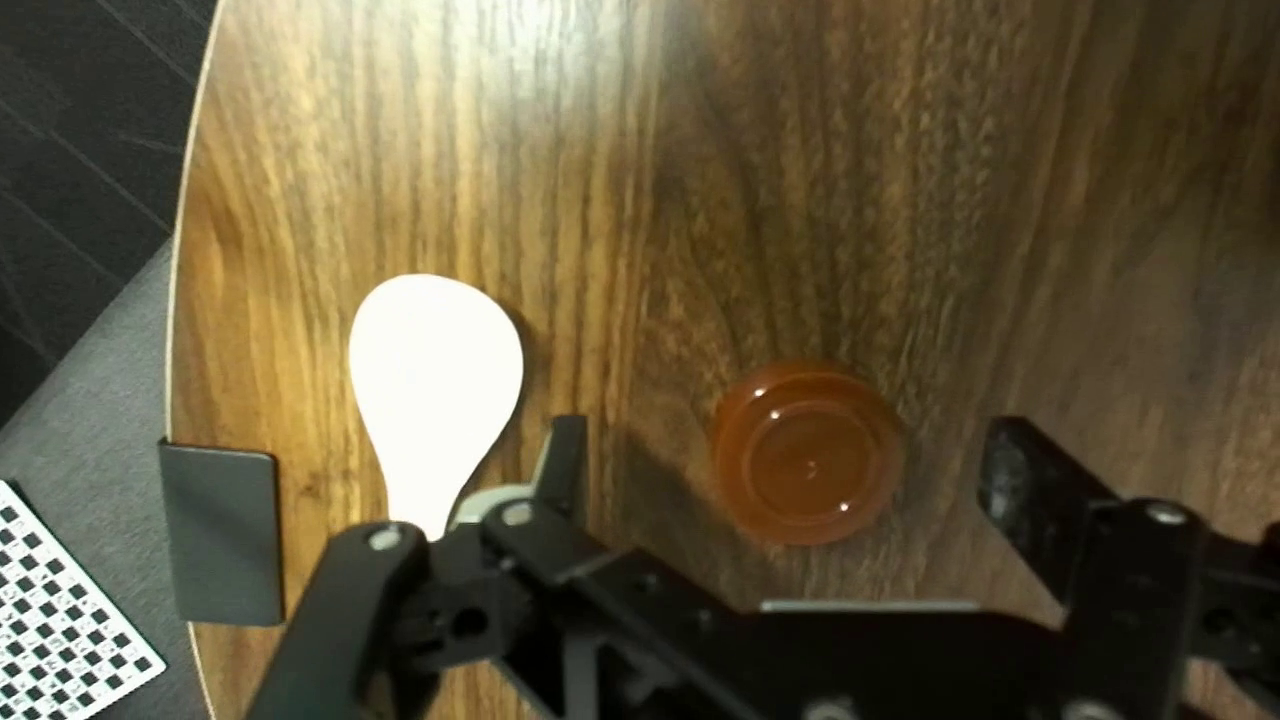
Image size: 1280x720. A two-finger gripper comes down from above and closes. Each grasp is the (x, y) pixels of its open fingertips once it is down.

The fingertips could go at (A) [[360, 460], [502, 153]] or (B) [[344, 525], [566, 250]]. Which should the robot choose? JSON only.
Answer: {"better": "B", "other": "slips"}

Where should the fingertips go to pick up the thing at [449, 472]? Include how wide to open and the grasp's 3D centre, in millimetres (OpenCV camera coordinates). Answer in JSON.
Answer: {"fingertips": [[311, 391], [574, 388]], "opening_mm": 60, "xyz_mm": [-47, 6, 170]}

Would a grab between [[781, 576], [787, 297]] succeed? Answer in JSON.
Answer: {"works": true}

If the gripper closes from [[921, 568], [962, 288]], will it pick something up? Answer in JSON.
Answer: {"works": false, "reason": "misses"}

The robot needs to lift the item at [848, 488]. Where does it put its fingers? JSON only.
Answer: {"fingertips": [[681, 512], [936, 379]]}

